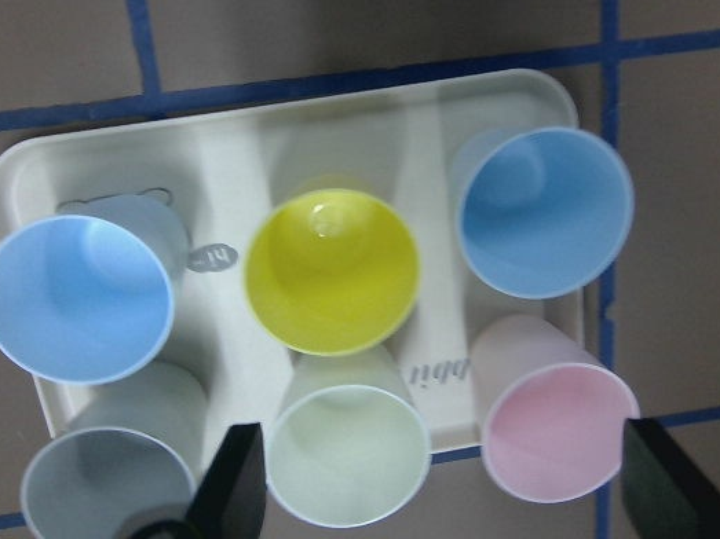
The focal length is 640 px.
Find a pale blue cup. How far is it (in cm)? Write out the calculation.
Position in the image: (544, 194)
Endpoints: (458, 219), (632, 206)
Span in pixels = sqrt((632 - 458)**2 + (219 - 206)**2) = 174 px
Actual span ~ 8.6 cm
Distance = focal length * actual span / span in pixels = 640 * 8.6 / 174 = 31.6 cm
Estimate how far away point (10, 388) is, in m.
0.352
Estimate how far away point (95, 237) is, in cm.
32.6
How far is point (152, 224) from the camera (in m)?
0.290
